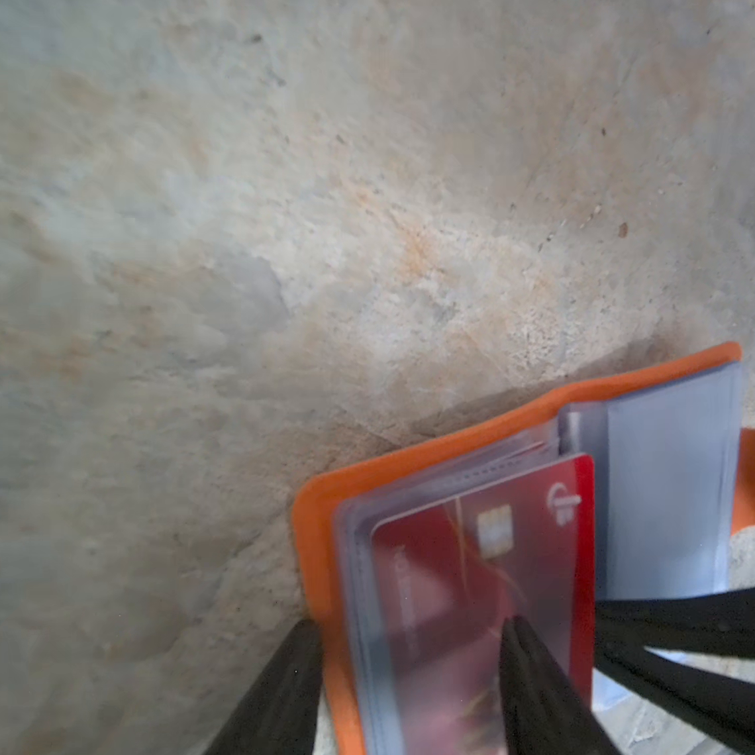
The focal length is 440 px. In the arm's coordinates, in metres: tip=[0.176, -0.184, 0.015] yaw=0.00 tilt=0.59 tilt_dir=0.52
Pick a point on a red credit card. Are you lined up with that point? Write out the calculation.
Red credit card: at (491, 555)
Where the gripper would land: (404, 644)
Gap right in the image ≈ 0.020 m
Gap up in the image ≈ 0.015 m
Image right, in the arm's axes = (cos(yaw), sin(yaw)) = (cos(0.00), sin(0.00)) = (1.000, 0.000)
Image up, in the arm's axes = (-sin(yaw), cos(yaw)) = (0.000, 1.000)
Move = gap right * image right + gap up * image up = 0.020 * (1.000, 0.000) + 0.015 * (0.000, 1.000) = (0.020, 0.015) m
New position = tip + move = (0.176, -0.184) + (0.020, 0.015) = (0.196, -0.169) m
Length of the move = sqrt(0.020^2 + 0.015^2) = 0.025 m
Lined up (within 0.02 m)? 0.025 >= 0.02, so no
